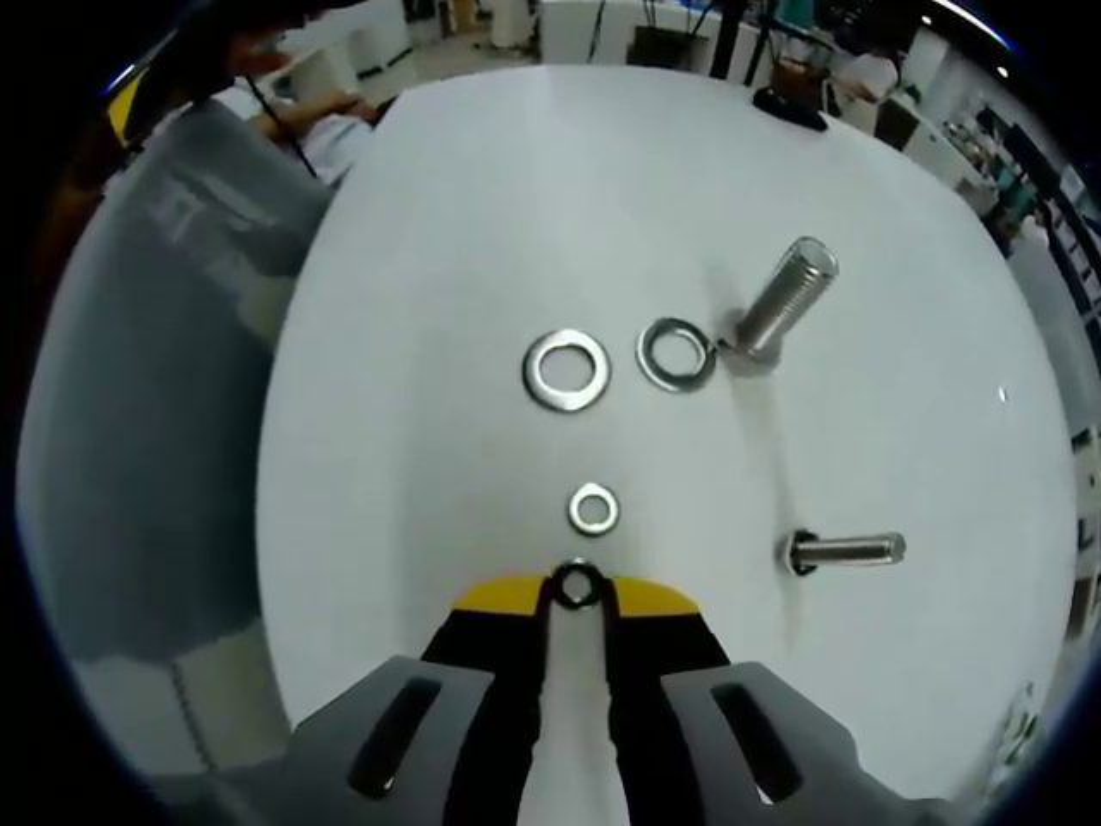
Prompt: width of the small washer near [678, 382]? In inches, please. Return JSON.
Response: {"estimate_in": 1.3}

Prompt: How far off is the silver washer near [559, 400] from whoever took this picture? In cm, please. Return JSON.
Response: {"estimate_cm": 14.2}

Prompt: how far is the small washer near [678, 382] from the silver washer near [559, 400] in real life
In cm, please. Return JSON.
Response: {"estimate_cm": 4.9}

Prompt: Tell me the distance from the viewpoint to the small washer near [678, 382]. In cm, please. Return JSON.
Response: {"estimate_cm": 14.3}

